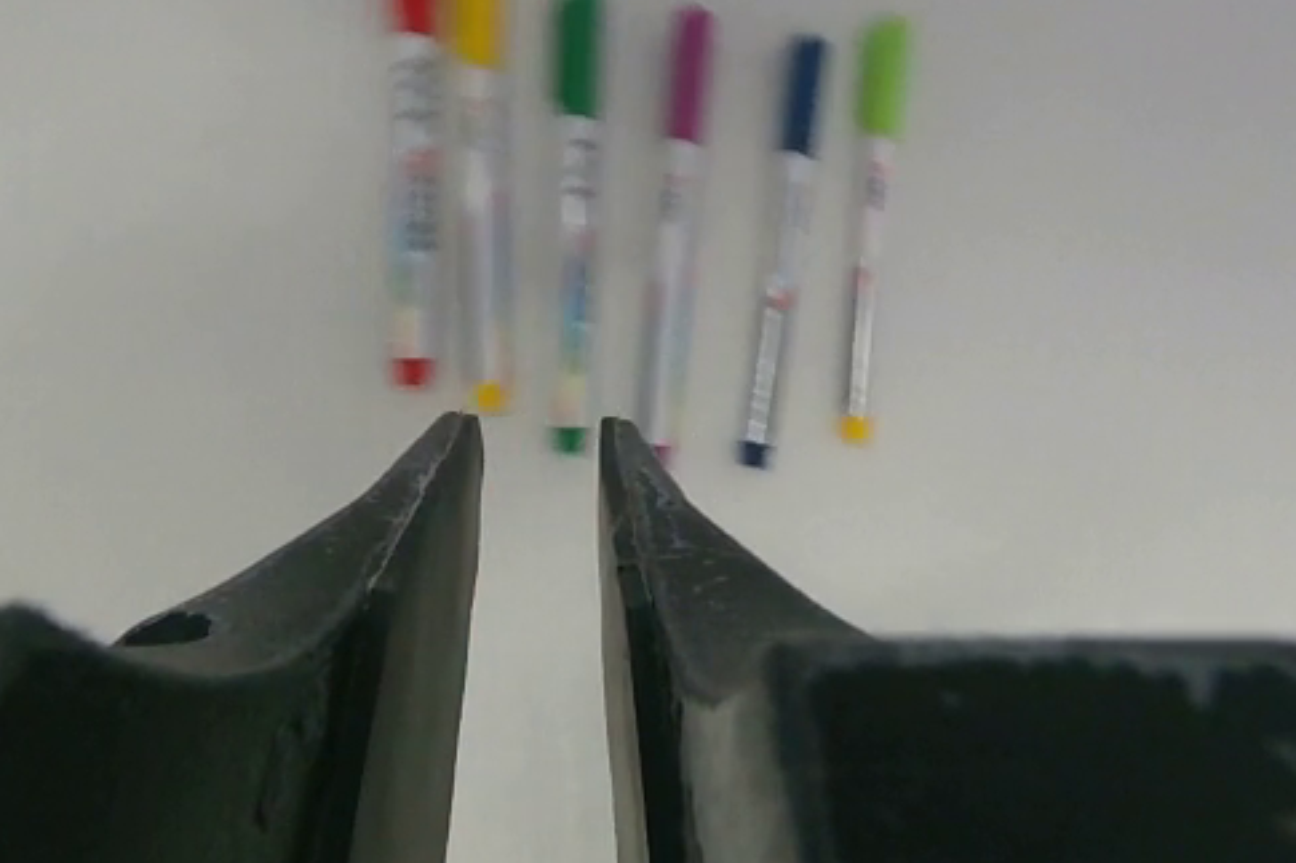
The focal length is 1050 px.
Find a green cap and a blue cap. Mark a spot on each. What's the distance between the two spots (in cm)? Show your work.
Green cap: at (885, 49), depth ≈ 35.1 cm
Blue cap: at (808, 54), depth ≈ 33.6 cm
Offset across the image ≈ 3.0 cm
Depth offset = 35.1 − 33.6 = 1.5 cm
Distance = √(offset across the image² + depth offset²) = √(3.0² + 1.5²) = 3.4 cm
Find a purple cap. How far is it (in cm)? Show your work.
Location: (696, 28)
Edge pixels: (686, 136), (694, 6)
Apparent size = √((694 − 686)² + (136 − 6)²) = 130 px
Real size ≈ 4.1 cm
Depth = focal length × real size / apparent size = 1050 × 4.1 / 130 = 33.1 cm
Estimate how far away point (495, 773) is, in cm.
29.7
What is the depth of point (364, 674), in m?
0.08
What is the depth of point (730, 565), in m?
0.09
